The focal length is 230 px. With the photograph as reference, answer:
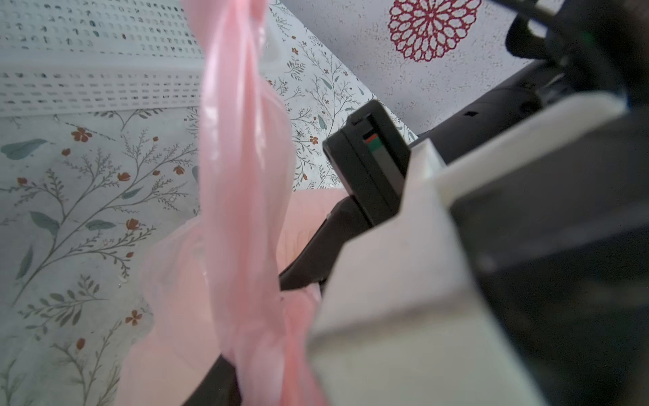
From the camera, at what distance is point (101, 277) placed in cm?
21.6

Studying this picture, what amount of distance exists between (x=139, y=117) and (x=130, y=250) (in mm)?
153

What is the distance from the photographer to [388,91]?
0.61 m

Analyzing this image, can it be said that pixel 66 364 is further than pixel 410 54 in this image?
No

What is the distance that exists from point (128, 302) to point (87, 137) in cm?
17.4

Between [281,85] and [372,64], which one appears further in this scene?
[372,64]

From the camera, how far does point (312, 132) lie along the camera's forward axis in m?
0.41

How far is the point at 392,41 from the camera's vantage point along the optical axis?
0.53 meters

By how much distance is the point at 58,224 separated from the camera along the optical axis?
0.704 feet

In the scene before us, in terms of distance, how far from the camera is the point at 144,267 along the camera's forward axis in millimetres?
232

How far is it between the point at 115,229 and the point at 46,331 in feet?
0.29

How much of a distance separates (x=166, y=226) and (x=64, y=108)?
14.5cm

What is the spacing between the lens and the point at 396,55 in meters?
0.54

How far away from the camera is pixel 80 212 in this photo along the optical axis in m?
0.23

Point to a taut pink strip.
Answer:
[241, 168]

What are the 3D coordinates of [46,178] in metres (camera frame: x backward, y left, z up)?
(-0.222, 0.257, 0.021)

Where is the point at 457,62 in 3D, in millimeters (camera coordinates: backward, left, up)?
(-510, -336, 292)
